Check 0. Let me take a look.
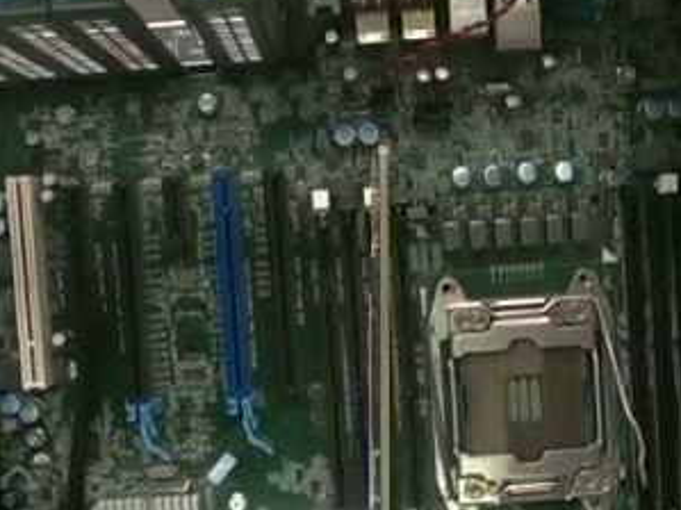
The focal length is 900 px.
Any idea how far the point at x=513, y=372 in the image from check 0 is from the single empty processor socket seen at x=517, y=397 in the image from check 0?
0.4 inches
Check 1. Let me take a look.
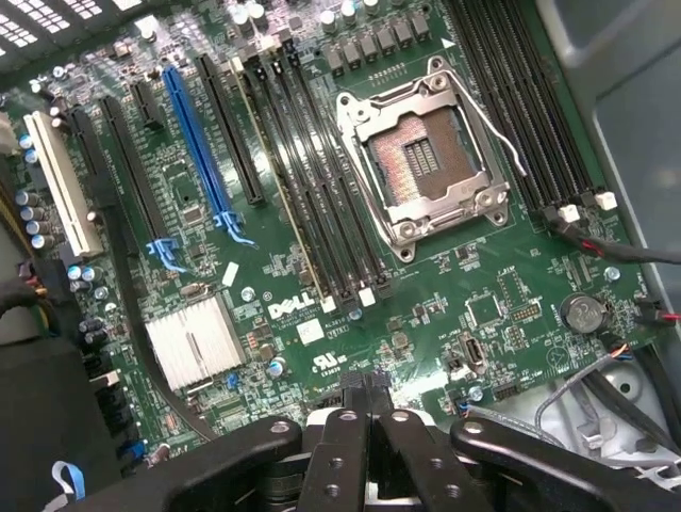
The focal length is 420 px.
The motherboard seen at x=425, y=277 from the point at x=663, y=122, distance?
5.1 inches
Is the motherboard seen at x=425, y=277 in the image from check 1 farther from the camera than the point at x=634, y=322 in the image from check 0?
no
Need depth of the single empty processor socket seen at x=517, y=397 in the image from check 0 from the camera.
14.5 inches
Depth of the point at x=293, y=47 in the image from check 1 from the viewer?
9.1 inches
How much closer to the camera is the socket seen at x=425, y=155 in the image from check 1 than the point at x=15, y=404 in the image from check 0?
5.0 inches
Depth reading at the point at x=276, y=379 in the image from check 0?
14.6 inches
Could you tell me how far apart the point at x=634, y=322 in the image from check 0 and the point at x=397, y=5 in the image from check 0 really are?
6.3 inches
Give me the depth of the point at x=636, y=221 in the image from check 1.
8.9 inches
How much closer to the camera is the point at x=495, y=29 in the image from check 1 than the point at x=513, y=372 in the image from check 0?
5.3 inches
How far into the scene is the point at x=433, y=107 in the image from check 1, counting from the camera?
9.2 inches
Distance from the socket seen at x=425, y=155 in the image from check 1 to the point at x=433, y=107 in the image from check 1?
1.0 inches
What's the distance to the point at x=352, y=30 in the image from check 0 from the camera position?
14.4 inches
